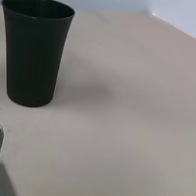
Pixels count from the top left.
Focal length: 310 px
how far between the point at x=14, y=64 and the point at x=5, y=98
Measure in inches. Round it. Just the number.
2
How far is the point at x=17, y=143 away from the black cup located at x=36, y=50? Measure in inches. Round it. Just the number.
4
Order the point at x=5, y=98 and the point at x=29, y=156 by distance to the camera: which is closest?
point at x=29, y=156
Looking at this photo, what's the depth of the black cup located at x=36, y=50? Measure in inches. Round it. Just the number.
12
